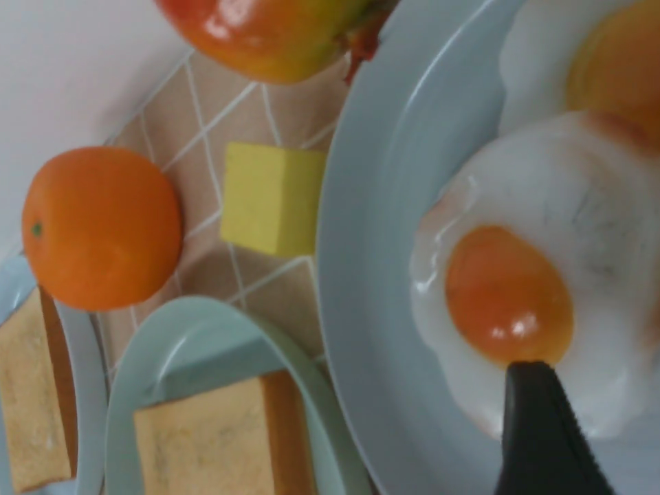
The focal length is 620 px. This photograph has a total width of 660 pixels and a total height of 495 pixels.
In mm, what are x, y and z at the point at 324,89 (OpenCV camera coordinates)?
(-2, -60, 239)

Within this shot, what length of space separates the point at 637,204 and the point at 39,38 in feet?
0.91

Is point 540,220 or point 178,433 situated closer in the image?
point 540,220

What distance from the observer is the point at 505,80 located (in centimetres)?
15.9

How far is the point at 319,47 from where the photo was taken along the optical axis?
0.19 m

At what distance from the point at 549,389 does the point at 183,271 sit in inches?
9.73

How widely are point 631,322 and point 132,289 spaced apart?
0.24 meters

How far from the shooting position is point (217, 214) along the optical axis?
294mm

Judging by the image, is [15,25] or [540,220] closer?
[540,220]

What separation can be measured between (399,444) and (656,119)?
0.12 meters

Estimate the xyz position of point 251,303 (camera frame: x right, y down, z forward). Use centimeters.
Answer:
(-3.4, 2.5, 27.6)

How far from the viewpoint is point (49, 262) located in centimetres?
29.5

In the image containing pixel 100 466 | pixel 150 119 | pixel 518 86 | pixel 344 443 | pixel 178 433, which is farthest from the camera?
pixel 100 466

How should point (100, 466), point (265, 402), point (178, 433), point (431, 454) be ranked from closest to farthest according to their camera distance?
point (431, 454), point (265, 402), point (178, 433), point (100, 466)

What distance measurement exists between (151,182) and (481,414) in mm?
207

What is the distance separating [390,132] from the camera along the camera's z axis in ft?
0.66

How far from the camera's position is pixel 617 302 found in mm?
127

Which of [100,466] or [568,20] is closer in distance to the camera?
[568,20]

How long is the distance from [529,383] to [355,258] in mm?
117

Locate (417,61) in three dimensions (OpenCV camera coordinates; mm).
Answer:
(27, -57, 190)

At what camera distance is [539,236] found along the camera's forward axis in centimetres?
13.7

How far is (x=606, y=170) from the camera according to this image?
0.412 feet

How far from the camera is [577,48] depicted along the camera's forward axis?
141 millimetres
